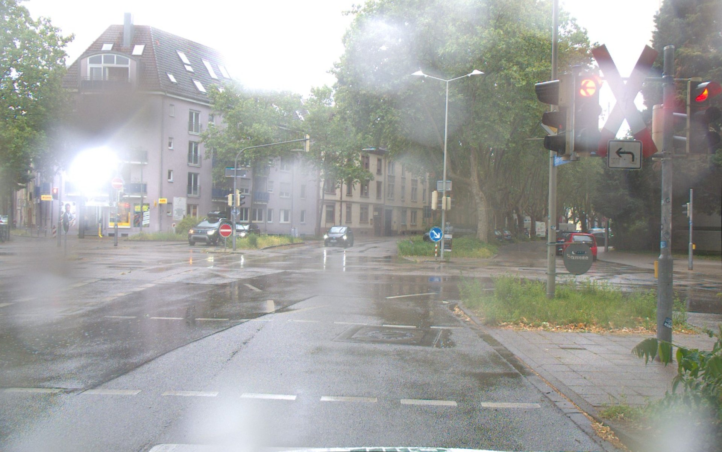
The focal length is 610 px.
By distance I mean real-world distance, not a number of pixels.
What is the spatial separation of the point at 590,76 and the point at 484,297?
5068 mm

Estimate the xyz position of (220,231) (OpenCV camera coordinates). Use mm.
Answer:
(-7112, 398, 29506)

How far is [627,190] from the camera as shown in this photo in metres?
41.2

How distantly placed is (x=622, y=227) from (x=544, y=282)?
36.5 metres

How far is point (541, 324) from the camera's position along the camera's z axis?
9.16 m

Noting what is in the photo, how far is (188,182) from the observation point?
2183 inches

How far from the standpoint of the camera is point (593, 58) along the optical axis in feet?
23.2

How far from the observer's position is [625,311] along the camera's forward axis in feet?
32.5

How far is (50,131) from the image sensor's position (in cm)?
4182

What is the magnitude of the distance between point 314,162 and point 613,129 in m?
60.2

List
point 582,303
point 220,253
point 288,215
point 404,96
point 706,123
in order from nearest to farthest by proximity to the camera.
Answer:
point 706,123 → point 582,303 → point 220,253 → point 404,96 → point 288,215

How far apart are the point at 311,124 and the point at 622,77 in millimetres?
58605

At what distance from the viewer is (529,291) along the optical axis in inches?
458

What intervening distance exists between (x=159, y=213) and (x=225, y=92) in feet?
39.9

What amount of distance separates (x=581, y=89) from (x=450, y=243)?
25342 mm

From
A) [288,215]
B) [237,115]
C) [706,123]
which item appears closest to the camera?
[706,123]

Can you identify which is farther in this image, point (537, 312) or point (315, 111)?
point (315, 111)

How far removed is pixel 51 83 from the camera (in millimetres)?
36917

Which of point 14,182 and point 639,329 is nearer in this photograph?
point 639,329

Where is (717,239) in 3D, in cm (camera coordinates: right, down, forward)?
(388, 18, 672)

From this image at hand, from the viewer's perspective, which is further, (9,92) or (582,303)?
(9,92)

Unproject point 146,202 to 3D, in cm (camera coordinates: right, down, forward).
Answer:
(-1909, -167, 5263)

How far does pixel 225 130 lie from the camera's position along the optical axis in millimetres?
52182
